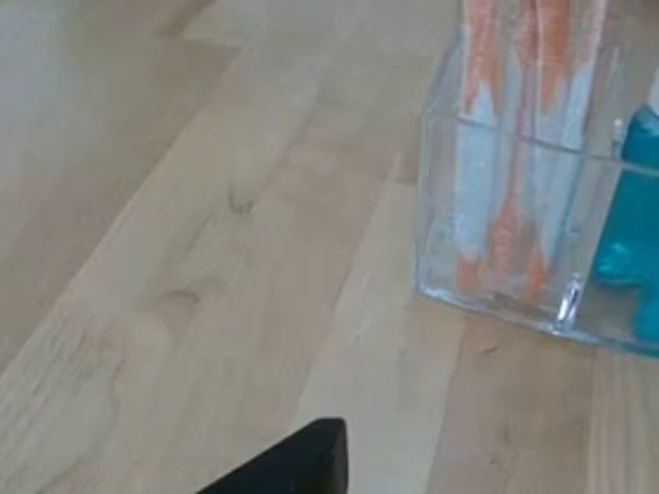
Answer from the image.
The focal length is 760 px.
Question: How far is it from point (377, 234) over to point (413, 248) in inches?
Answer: 0.6in

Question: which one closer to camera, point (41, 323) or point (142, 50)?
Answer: point (41, 323)

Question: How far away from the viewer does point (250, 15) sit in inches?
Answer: 16.8in

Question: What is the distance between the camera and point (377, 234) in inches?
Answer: 11.9in

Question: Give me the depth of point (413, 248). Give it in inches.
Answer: 11.7in

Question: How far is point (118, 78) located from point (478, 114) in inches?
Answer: 7.7in

